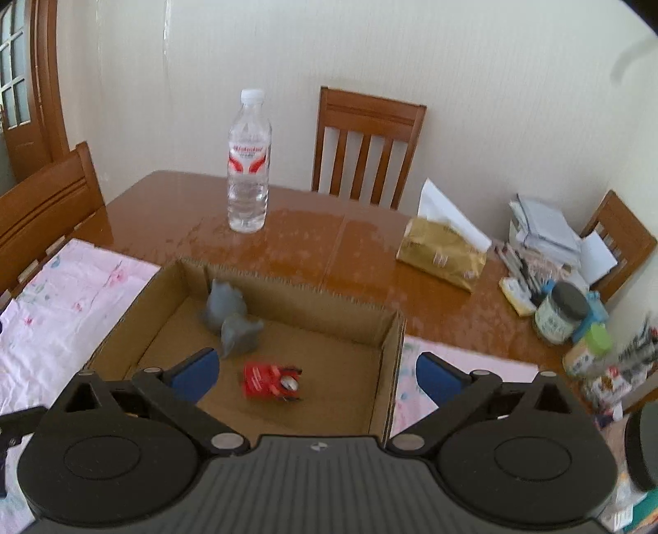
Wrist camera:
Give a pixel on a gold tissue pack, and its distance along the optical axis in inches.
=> x=442, y=253, 16.3 inches
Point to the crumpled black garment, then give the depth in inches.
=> Not visible.
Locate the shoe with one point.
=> Not found.
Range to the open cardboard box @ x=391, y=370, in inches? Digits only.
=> 9.7
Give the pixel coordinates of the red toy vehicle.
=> x=272, y=380
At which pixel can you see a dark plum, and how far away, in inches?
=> No dark plum in this image.
